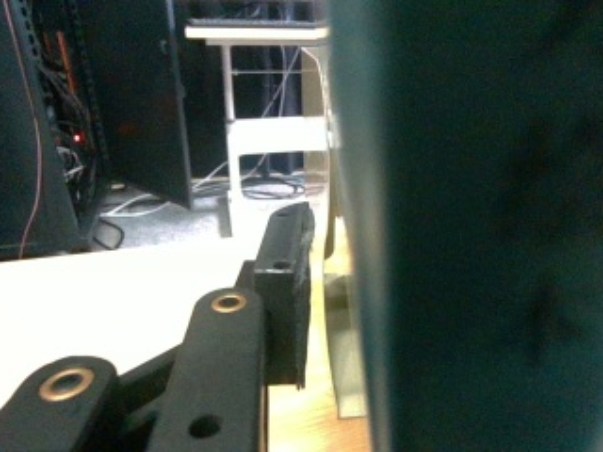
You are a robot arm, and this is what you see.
Q: Depth estimate for the spot at pixel (134, 272), please.
A: 0.33 m
Q: Can you tell how far the spot at pixel (34, 80) is from the camera?
A: 1.12 m
Q: distance from camera to the spot at pixel (91, 138)?
A: 1.69 m
Q: depth from camera for the spot at pixel (196, 164)
A: 1.92 m
Q: Is the spot at pixel (8, 356) further away from the camera than the spot at pixel (83, 130)?
A: no
Q: If I'm looking through this camera, how far away is the spot at pixel (228, 21)?
A: 1.34 m
